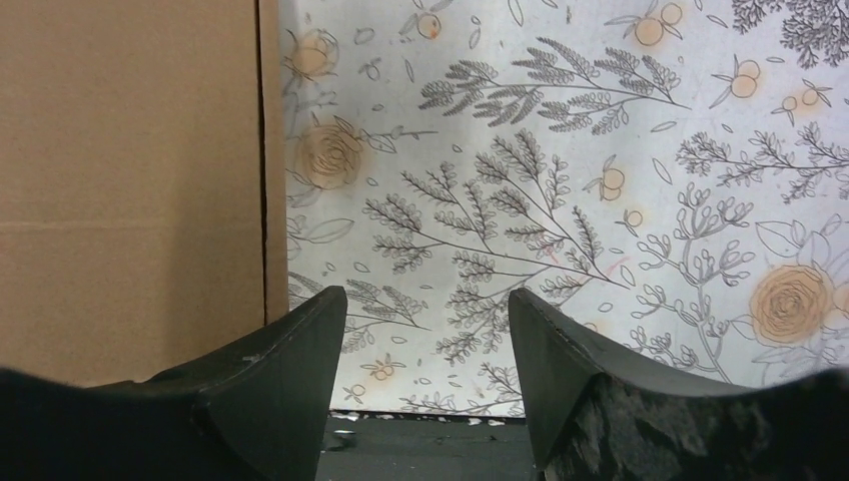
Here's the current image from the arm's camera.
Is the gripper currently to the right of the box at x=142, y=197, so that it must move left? Yes.
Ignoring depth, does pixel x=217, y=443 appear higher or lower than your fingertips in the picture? Lower.
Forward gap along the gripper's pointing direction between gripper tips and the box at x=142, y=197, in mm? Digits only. 41
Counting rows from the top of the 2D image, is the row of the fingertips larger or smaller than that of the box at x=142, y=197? Larger.
